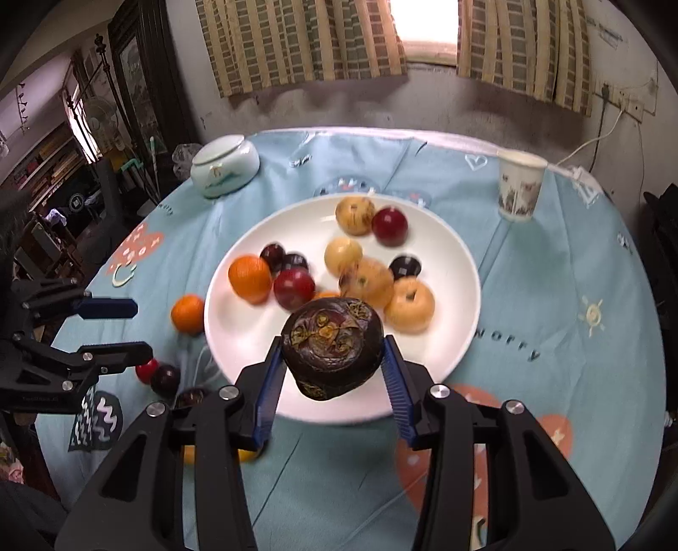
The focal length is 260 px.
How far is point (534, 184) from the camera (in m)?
0.231
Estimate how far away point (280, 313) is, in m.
0.242
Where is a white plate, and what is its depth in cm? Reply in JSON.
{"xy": [241, 332], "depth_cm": 23.1}
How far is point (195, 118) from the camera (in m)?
1.223
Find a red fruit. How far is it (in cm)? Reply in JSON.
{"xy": [295, 285], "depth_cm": 21.7}
